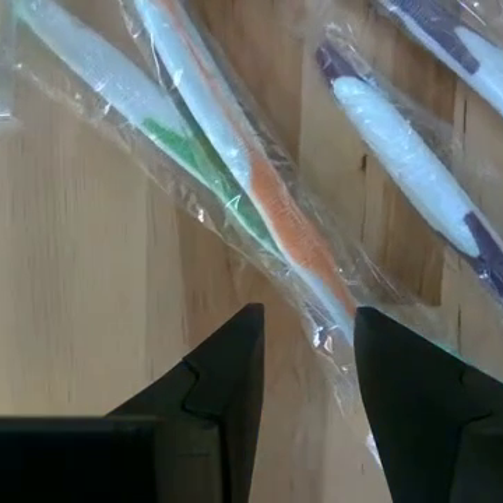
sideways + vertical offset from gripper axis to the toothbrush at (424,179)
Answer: Right 3.4 centimeters, up 3.2 centimeters.
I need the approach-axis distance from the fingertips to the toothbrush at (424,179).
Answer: Approx. 3.1 centimeters.
